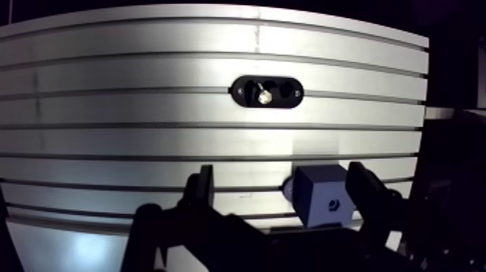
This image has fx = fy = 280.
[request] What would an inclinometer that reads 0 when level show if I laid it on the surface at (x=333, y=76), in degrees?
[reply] Roughly 0°.
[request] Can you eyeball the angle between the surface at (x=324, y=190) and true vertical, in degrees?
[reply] Roughly 86°.
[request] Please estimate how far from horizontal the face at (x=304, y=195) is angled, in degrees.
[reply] Roughly 85°.
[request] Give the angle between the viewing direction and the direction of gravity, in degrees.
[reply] Roughly 15°.
